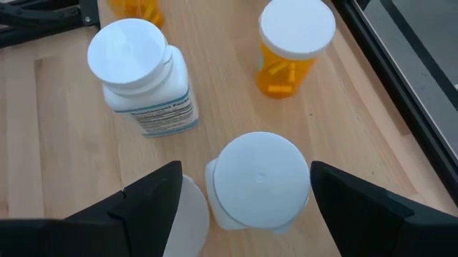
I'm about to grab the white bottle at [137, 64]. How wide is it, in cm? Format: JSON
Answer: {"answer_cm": 5.0}
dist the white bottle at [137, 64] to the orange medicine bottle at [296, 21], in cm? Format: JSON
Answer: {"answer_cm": 9.6}
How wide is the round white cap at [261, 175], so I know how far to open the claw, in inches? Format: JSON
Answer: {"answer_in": 1.5}
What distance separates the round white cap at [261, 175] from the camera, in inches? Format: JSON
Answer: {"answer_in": 3.7}
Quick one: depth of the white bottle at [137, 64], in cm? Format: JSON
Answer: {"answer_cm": 11.2}
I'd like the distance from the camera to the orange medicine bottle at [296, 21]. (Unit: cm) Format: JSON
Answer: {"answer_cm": 14.0}
